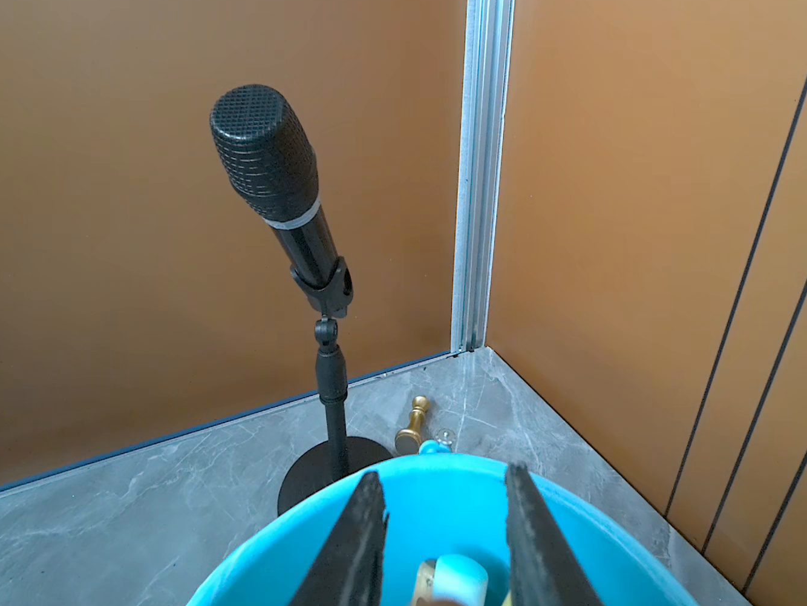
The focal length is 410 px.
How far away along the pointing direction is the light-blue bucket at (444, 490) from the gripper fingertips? Approx. 3.0 in.
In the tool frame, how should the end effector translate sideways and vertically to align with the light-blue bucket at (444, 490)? Left: 0.1 in; down: 4.2 in.
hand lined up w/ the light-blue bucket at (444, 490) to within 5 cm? no
